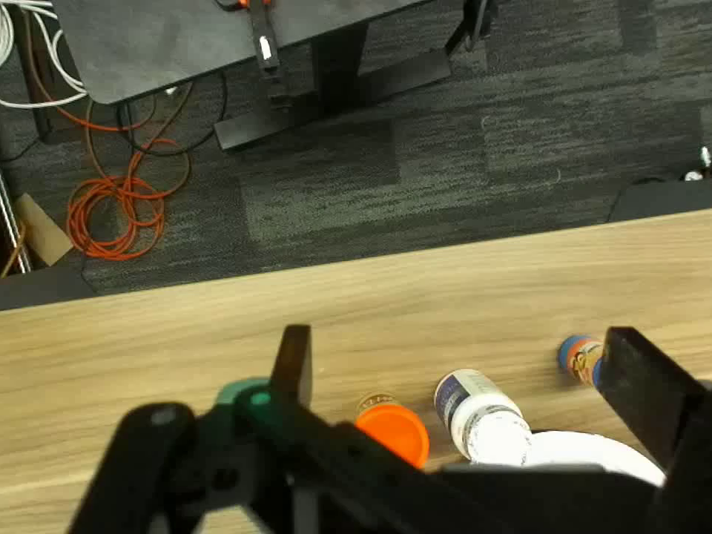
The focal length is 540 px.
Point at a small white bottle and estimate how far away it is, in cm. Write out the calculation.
Pixel: (480, 414)
Endpoints: (452, 438), (514, 403)
Size in pixels = sqrt((514 - 452)^2 + (438 - 403)^2) = 71 px
Actual size: about 4.4 cm
Distance from the camera = focal length * actual size / size in pixels = 540 * 4.4 / 71 = 33.5 cm
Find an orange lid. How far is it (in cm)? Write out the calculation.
Pixel: (388, 421)
Endpoints: (369, 409), (429, 450)
Size in pixels = sqrt((429 - 369)^2 + (450 - 409)^2) = 73 px
Actual size: about 4.5 cm
Distance from the camera = focal length * actual size / size in pixels = 540 * 4.5 / 73 = 33.3 cm
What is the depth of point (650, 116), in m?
1.447
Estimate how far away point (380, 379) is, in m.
0.398
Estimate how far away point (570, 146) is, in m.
1.446
